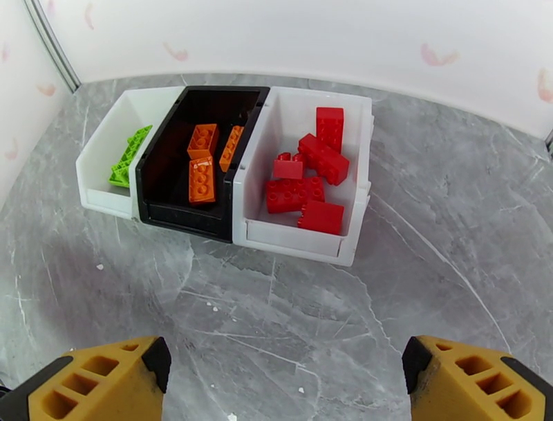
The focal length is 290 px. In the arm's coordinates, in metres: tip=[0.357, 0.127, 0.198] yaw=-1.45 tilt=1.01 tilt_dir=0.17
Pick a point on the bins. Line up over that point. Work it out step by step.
Bins: at (294, 239)
Spot straight below the gripper: (302, 362)
Error right in the picture ≈ -0.003 m
Error up in the picture ≈ 0.113 m
Picture right, in the arm's axes = (cos(yaw), sin(yaw)) = (cos(-1.45), sin(-1.45)) = (0.121, -0.993)
Picture up, in the arm's axes = (-sin(yaw), cos(yaw)) = (0.993, 0.121)
Move = error right × picture right + error up × picture up = -0.003 × (0.121, -0.993) + 0.113 × (0.993, 0.121) = (0.112, 0.017) m
Goal = tip + move = (0.357, 0.127) + (0.112, 0.017) = (0.469, 0.144) m
Length of the move = √(0.112² + 0.017²) = 0.113 m
Lined up before moving (within 0.02 m)? 0.113 ≥ 0.02, so no
